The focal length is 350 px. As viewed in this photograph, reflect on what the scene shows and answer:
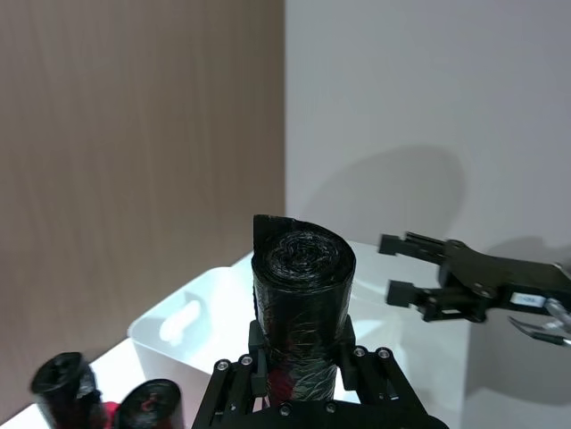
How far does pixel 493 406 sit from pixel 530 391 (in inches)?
3.79

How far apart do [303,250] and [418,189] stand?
2.290 ft

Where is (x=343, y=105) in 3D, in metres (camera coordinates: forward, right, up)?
(0.824, 0.133, 0.245)

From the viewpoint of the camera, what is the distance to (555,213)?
681 millimetres

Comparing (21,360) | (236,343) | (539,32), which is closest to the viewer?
(21,360)

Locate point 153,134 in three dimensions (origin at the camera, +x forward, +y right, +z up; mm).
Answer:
(559, -214, 121)

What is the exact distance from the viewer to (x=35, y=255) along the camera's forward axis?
432mm

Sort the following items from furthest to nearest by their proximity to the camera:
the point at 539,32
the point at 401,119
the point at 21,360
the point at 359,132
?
1. the point at 359,132
2. the point at 401,119
3. the point at 539,32
4. the point at 21,360

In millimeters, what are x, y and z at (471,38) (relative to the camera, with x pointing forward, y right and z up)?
(667, 353, 329)

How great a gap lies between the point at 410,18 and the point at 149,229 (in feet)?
2.13

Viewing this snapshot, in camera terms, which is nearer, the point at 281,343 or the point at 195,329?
the point at 281,343

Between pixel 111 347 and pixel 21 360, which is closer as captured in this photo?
pixel 21 360

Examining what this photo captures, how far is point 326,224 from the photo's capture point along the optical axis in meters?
0.94

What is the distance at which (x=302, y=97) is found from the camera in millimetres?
868

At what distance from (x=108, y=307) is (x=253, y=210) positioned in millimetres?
395

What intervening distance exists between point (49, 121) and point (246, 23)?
45.1cm

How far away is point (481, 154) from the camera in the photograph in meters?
0.71

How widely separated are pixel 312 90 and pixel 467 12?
0.35m

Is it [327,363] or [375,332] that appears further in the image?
[375,332]

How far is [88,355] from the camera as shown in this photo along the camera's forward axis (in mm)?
519

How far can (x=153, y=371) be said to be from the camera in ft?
1.31

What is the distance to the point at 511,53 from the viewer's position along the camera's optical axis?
0.64 meters

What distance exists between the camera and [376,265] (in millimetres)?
791
